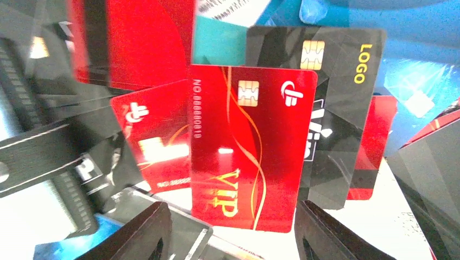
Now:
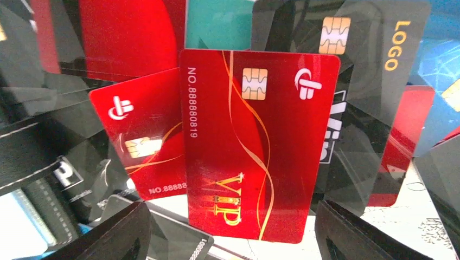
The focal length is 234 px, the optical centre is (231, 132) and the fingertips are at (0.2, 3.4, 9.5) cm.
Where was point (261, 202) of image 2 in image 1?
[254, 195]
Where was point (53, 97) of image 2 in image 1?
[81, 103]
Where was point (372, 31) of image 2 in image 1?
[343, 52]
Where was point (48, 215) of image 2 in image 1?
[70, 205]
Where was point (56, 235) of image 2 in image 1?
[77, 223]
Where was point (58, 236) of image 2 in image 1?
[78, 224]
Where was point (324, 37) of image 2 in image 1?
[304, 56]
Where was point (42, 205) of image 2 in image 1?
[65, 196]
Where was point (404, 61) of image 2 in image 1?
[369, 76]
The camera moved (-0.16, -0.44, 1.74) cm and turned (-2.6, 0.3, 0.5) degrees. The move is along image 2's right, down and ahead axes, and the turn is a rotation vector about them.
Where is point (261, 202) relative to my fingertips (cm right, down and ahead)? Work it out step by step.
Same point in image 1: (254, 195)
Lens distortion: small
With the camera's turn undone = (254, 195) rotated by (2.6, -0.3, -0.5) degrees = (253, 184)
Parallax in y = 184 − 202 = -18 px
Pixels from centre = 184 − 132 = 52 px
Depth = (focal length × move down − pixels from centre × move ahead) ÷ parallax = (234 × (-0.44) − 52 × 1.74) ÷ (-18) = (-102.96 − 90.48) ÷ (-18) = -193.44 ÷ (-18) = 10.7 cm
Right of the camera = (x − centre x) × depth ÷ focal length = (261 − 231) × 10.7 ÷ 234 = 1.4 cm
Down from the camera = (y − centre y) × depth ÷ focal length = (202 − 132) × 10.7 ÷ 234 = 3.2 cm
Offset = (right, down, depth) − fingertips = (1.4, 3.2, 10.7) − (0.2, 3.4, 9.5) = (1.2, -0.2, 1.2) cm
Would closing now pinch that exact spot? maybe
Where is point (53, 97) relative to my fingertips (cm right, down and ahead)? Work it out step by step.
Same point in image 1: (81, 103)
Lens distortion: small
With the camera's turn undone = (81, 103) rotated by (2.6, -0.3, -0.5) degrees = (78, 93)
Parallax in x = 78 − 53 = 25 px
Pixels from centre = 78 − 231 = -153 px
Depth = (focal length × move right − pixels from centre × move ahead) ÷ parallax = (234 × (-0.16) − (-153) × 1.74) ÷ 25 = (-37.44 − (-266.22)) ÷ 25 = 228.78 ÷ 25 = 9.2 cm
Right of the camera = (x − centre x) × depth ÷ focal length = (53 − 231) × 9.2 ÷ 234 = -7.0 cm
Down from the camera = (y − centre y) × depth ÷ focal length = (97 − 132) × 9.2 ÷ 234 = -1.4 cm
Offset = (right, down, depth) − fingertips = (-7.0, -1.4, 9.2) − (0.2, 3.4, 9.5) = (-7.2, -4.8, -0.3) cm
Would closing now pinch that exact spot? no
